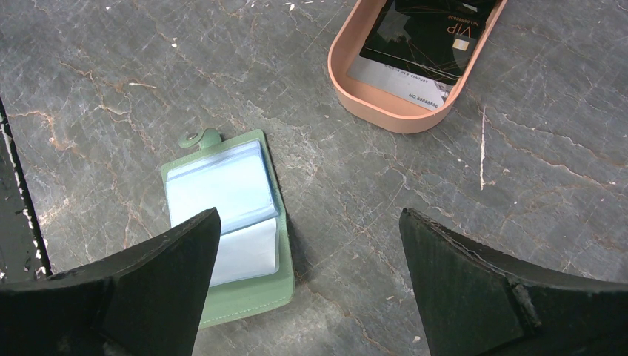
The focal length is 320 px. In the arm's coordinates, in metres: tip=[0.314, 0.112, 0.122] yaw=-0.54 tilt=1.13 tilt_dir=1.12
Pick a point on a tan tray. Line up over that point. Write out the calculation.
Tan tray: at (411, 118)
Where the gripper would land: (334, 231)
Gap right in the picture ≈ 0.060 m
Gap up in the picture ≈ 0.075 m
Picture right, in the arm's axes = (cos(yaw), sin(yaw)) = (cos(-0.54), sin(-0.54)) = (0.858, -0.514)
Picture up, in the arm's axes = (-sin(yaw), cos(yaw)) = (0.514, 0.858)
Move = gap right × picture right + gap up × picture up = 0.060 × (0.858, -0.514) + 0.075 × (0.514, 0.858) = (0.090, 0.034) m
New position = tip + move = (0.314, 0.112) + (0.090, 0.034) = (0.404, 0.146) m
Distance to move = √(0.090² + 0.034²) = 0.096 m
Lined up already (within 0.02 m)? 0.096 ≥ 0.02, so no
